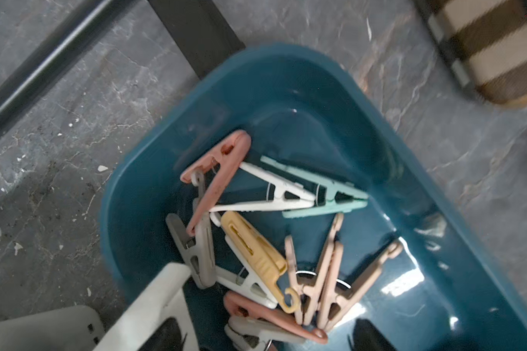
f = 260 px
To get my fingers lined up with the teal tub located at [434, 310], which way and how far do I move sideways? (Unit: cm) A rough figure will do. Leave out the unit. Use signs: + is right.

11

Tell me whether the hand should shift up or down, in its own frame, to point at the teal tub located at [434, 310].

down

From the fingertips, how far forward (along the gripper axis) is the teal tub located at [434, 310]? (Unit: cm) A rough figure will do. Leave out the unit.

6

